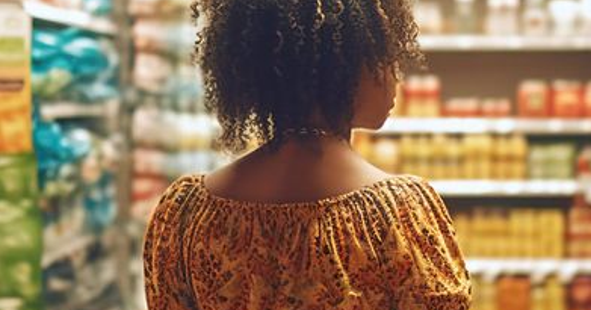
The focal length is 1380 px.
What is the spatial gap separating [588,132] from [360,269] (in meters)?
5.45

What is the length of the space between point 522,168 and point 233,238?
518 cm

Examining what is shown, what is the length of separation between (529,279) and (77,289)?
2.43 meters

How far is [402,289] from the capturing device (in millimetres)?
2060

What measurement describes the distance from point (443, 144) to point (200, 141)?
1251 millimetres

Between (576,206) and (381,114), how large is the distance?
5.13 meters

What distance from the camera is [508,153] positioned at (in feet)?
23.3

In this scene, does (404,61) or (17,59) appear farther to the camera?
(17,59)

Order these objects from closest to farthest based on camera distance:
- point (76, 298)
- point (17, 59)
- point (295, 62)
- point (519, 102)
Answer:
point (295, 62) < point (17, 59) < point (76, 298) < point (519, 102)

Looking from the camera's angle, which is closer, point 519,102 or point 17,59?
point 17,59

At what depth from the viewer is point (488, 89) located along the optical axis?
7.67 m

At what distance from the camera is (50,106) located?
5.63 metres

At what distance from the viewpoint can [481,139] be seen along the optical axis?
23.3 ft

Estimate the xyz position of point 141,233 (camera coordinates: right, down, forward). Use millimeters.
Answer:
(-795, 405, 7082)

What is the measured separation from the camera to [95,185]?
6375mm

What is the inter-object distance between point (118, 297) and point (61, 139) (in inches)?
57.7

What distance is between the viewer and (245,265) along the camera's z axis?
6.92 feet

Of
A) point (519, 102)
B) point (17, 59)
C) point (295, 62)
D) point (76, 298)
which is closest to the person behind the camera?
point (295, 62)

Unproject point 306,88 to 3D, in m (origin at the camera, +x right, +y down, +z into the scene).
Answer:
(0.02, -0.10, 2.11)

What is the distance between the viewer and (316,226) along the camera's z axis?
2.08m

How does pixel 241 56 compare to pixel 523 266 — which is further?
pixel 523 266

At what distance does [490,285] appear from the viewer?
7.11m

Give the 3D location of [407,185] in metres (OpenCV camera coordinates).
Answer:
(0.17, 0.05, 2.12)
